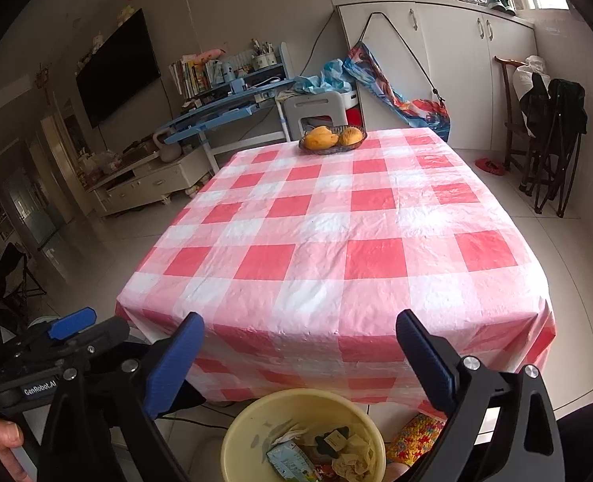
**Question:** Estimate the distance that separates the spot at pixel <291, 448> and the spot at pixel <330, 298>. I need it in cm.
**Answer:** Somewhere around 34.3 centimeters.

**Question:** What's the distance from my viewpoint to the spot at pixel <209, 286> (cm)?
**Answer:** Roughly 23.8 centimeters.

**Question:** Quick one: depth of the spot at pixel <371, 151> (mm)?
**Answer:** About 417 millimeters.

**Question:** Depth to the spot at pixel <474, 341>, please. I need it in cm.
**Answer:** I'd say 14.7 centimeters.

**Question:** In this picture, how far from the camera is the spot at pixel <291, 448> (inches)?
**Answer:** The spot at pixel <291, 448> sits about 12.3 inches away.

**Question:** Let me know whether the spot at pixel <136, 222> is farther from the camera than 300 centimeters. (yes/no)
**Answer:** No

